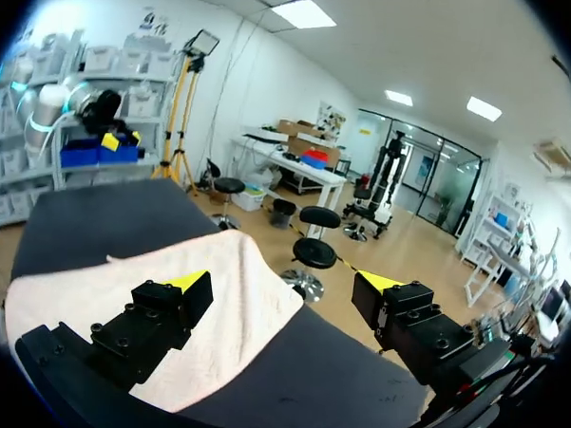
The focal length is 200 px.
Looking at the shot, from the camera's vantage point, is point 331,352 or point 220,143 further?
point 220,143

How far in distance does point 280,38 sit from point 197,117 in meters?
1.766

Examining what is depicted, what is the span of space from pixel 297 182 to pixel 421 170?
283.1 centimetres

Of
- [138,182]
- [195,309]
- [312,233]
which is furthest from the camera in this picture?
[312,233]

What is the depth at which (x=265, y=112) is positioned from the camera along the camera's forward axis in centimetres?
269.4

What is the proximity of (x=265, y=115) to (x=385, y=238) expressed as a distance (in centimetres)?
253.0

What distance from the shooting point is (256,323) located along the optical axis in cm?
32.8

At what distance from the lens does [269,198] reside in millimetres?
2799

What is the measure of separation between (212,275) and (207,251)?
0.089m

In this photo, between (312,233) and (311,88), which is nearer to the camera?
(312,233)

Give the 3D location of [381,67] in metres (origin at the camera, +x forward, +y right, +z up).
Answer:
(2.096, 1.414, 2.125)

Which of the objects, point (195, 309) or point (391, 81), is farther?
point (391, 81)

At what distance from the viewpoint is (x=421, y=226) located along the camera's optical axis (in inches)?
144.66

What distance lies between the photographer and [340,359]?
29.9 centimetres

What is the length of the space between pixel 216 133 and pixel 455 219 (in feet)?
15.387

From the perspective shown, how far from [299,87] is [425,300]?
3521mm

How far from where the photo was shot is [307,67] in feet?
8.926

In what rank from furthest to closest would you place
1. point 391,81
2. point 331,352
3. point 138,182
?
1. point 391,81
2. point 138,182
3. point 331,352

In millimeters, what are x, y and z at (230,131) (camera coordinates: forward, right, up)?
(2462, -743, 1108)

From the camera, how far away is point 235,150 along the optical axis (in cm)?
265.4

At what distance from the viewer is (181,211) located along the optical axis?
61.9cm

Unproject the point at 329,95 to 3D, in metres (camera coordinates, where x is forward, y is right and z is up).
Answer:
(3.422, 0.876, 2.359)

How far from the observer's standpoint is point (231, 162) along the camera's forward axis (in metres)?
2.699
